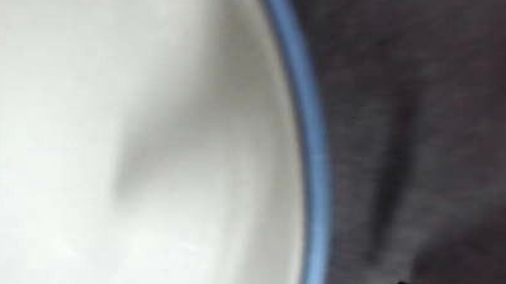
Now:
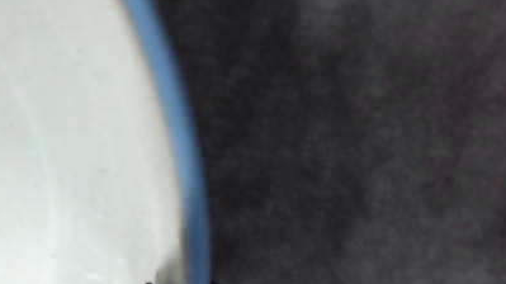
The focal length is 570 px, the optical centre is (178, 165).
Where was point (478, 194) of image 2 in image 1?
out of view
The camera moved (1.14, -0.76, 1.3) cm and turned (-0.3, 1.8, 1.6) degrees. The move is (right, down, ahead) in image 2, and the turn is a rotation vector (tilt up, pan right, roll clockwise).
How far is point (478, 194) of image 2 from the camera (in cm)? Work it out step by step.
In image 1: out of view, so can't triangulate
Estimated depth ≈ 10.6 cm
